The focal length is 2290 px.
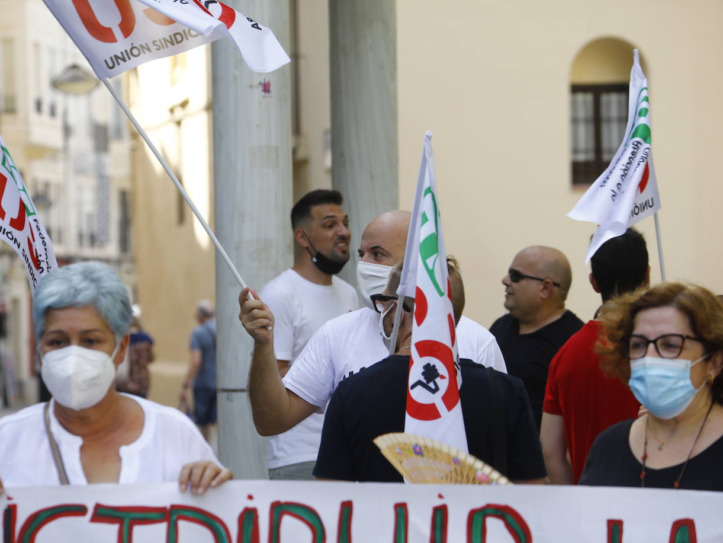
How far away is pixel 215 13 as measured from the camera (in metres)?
8.83

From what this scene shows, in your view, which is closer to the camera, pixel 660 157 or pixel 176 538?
pixel 176 538

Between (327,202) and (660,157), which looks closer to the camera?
(327,202)

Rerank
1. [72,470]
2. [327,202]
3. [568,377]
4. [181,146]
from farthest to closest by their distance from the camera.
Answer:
[181,146] > [327,202] > [568,377] > [72,470]

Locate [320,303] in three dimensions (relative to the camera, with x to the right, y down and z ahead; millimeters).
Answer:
(-194, 151, 10734)

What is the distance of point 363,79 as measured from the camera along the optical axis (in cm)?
1488

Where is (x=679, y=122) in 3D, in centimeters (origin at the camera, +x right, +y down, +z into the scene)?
(354, -166, 2547)

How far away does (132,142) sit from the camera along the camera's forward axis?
4094cm

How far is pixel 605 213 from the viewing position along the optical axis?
29.9 ft

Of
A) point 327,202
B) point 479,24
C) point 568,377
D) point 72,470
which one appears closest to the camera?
point 72,470

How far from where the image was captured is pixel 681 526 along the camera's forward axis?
6.25 m

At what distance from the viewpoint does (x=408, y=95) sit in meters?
25.3

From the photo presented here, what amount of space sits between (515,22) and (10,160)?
678 inches

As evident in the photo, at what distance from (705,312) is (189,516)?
1.54 meters

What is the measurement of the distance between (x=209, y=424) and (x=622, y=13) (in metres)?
6.58

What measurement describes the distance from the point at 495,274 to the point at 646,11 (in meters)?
3.39

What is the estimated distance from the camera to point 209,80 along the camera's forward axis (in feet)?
100

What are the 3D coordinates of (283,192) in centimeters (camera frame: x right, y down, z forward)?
(-42, -43, 1232)

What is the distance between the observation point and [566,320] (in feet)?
37.3

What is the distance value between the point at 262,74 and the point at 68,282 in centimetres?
645

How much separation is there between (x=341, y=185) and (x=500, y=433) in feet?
26.8

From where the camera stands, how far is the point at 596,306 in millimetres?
25327

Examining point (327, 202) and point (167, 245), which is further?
point (167, 245)
